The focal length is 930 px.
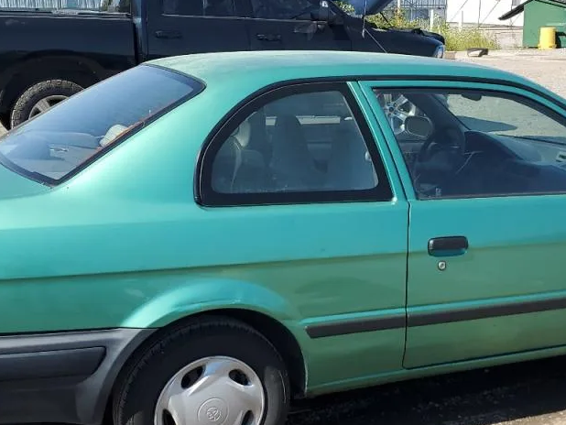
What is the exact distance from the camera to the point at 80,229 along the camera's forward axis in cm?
328

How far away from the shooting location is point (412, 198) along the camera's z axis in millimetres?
3735

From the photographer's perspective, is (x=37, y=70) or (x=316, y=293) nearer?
(x=316, y=293)

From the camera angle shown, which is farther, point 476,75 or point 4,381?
point 476,75

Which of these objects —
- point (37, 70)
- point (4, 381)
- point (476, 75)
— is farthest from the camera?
point (37, 70)

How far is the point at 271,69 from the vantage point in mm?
3802

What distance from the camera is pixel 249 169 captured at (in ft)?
11.8

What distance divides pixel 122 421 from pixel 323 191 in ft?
3.77

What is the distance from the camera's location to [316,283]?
140 inches

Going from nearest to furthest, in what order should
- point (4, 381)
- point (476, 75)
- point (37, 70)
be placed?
point (4, 381), point (476, 75), point (37, 70)

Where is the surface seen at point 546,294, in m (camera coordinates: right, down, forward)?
(1.14, 0.35, 3.99)

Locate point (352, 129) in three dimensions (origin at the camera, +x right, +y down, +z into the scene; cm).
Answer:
(28, -34, 379)

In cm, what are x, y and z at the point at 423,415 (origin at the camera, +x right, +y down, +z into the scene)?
(64, 93, 421)

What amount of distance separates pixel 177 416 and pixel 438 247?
4.00 feet

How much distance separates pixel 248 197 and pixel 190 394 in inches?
30.0

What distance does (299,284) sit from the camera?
11.6ft

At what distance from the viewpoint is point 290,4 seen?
10.6 m

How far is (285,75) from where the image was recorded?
148 inches

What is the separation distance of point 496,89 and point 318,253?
122 cm

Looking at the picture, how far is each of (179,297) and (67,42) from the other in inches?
263

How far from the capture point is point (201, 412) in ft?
11.4

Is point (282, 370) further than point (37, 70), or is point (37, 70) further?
point (37, 70)

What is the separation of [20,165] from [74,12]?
273 inches
